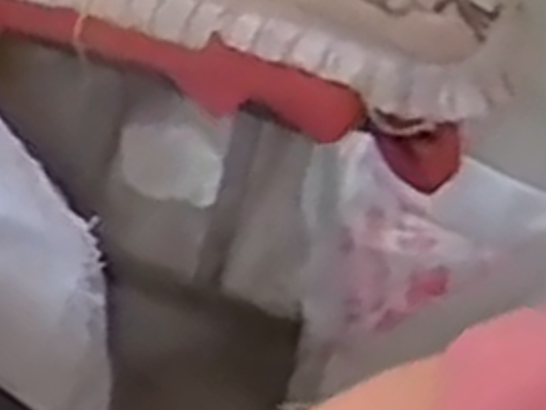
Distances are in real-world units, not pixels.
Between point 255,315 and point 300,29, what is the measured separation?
30.5 centimetres

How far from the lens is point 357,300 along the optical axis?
1132 mm

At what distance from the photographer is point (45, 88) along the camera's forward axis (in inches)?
47.14

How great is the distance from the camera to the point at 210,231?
1162 millimetres

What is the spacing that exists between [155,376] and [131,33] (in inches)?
13.24

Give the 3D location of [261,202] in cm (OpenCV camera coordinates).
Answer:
(-0.9, -0.2, 113.8)

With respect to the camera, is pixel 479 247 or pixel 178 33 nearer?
pixel 178 33

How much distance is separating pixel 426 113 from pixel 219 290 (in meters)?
0.297

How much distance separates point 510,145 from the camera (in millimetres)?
1301

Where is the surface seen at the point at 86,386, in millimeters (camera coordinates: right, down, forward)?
(-117, 114, 904)

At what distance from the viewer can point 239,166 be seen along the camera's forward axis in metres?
1.121

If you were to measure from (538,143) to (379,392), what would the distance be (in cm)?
92.0

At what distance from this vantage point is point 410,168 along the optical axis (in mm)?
1024

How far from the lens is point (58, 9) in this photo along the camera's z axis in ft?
3.109

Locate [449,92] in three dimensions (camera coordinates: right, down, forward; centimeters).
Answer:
(11.3, -7.3, 94.3)

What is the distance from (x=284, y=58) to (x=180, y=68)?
2.71 inches

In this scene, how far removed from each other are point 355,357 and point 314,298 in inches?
6.46

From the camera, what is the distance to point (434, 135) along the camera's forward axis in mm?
975

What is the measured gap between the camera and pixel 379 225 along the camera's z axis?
117.4 cm
